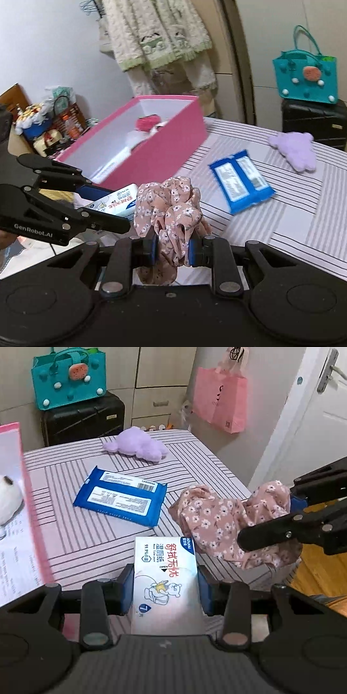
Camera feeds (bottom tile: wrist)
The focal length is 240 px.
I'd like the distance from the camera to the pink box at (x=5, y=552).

0.253 metres from the camera.

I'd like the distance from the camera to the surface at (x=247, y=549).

0.170 metres from the camera.

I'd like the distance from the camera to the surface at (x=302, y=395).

0.752 metres from the camera.

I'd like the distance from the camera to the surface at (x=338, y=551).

0.118 metres from the camera.

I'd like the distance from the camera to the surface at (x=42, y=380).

0.653 metres from the camera.

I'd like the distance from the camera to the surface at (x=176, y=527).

0.346 metres from the camera.

